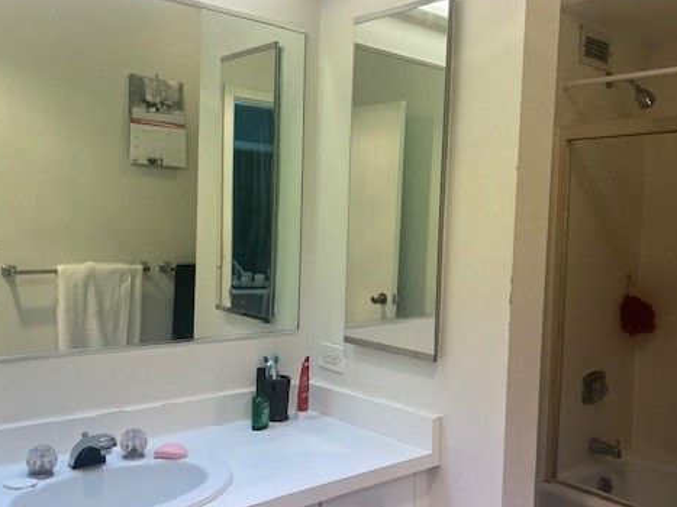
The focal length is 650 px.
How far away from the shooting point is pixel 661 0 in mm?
2409

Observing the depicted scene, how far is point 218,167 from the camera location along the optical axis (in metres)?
1.80

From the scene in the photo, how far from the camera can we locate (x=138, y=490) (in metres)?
1.45

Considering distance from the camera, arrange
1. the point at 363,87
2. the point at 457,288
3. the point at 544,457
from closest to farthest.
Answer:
1. the point at 457,288
2. the point at 363,87
3. the point at 544,457

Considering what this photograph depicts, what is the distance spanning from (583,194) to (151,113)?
6.12ft

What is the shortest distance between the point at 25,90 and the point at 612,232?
2.43m

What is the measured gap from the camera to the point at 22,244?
1.50 meters

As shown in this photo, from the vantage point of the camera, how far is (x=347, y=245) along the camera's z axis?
185 cm

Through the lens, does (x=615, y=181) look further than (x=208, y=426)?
Yes

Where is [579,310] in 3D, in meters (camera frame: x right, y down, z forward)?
(1.04, 0.25, 2.76)

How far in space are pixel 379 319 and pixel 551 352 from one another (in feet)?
3.94

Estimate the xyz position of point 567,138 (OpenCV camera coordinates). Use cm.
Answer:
(95, -48, 266)

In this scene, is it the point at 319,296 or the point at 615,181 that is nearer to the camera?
the point at 319,296

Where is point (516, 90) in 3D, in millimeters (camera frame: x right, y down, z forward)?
(390, -356, 1406)

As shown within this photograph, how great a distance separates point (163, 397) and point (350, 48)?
1.08 m

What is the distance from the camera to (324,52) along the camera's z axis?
6.34 feet

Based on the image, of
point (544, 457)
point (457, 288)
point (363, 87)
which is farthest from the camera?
point (544, 457)

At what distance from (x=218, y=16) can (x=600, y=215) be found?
190 cm

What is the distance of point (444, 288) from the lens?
5.13ft

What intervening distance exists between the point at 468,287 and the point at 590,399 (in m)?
1.67

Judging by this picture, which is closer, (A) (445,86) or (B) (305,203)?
(A) (445,86)

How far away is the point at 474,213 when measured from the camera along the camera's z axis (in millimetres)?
1502

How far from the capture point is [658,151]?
2.98 meters
